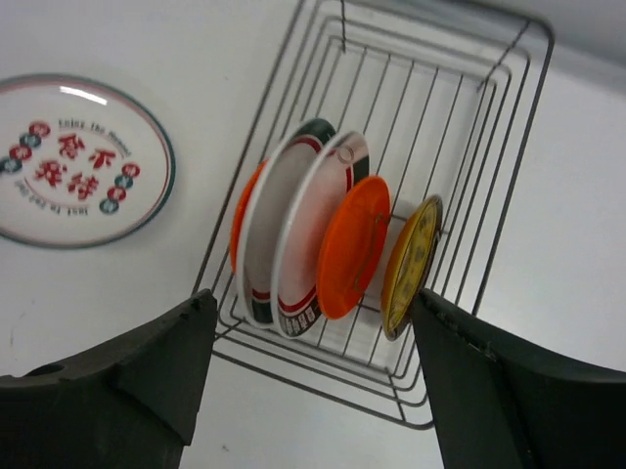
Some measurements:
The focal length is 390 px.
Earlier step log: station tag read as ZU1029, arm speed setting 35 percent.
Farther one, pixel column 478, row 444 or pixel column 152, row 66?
pixel column 152, row 66

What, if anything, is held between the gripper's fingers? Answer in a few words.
Nothing; the fingers are open.

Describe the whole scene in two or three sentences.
A metal wire rack stands on a white surface with several plates and dishes upright in it, including white, orange and yellow ones. To its left lies a white plate with a dark rim and red characters. Two dark gripper fingers reach in from the bottom of the view.

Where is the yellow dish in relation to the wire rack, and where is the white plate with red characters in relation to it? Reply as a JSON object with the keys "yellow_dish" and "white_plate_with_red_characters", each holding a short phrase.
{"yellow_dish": "in the wire rack", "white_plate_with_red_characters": "next to the wire rack, on its left"}

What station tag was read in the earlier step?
The station tag was read as ZU1029.

